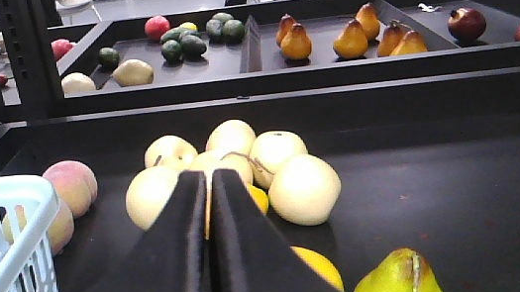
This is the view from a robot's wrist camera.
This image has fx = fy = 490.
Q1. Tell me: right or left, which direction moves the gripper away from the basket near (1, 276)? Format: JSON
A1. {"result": "right"}

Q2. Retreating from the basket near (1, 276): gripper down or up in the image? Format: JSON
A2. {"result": "up"}

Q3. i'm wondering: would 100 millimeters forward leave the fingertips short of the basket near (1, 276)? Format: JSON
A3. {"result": true}

